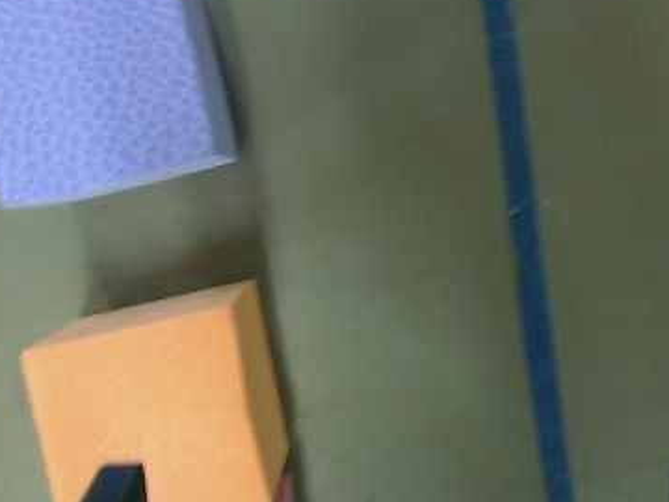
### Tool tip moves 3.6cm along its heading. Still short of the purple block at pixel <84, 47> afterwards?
yes

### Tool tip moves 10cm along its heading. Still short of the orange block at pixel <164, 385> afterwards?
no

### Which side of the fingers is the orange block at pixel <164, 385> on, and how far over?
left: 6.3cm

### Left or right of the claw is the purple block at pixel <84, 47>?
left

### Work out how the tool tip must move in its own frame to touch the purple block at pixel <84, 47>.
left: 8.0cm, up: 8.0cm, forward: 8.0cm

